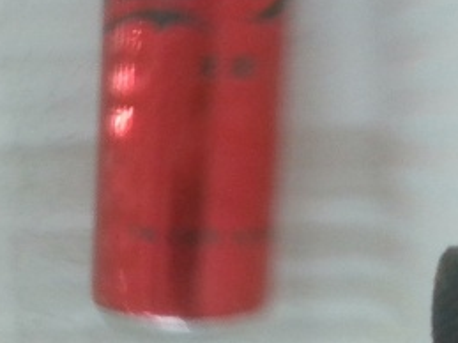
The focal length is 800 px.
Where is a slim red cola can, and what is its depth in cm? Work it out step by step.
Location: (218, 156)
Opposite edges: (103, 57), (280, 64)
Size in the image = √((280 - 103)² + (64 - 57)²) = 177 px
Actual size ≈ 4.8 cm
Depth = focal length · actual size / size in the image = 800 · 4.8 / 177 = 21.7 cm
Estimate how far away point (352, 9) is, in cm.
26.7
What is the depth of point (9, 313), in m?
0.274
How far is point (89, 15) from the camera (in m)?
0.265
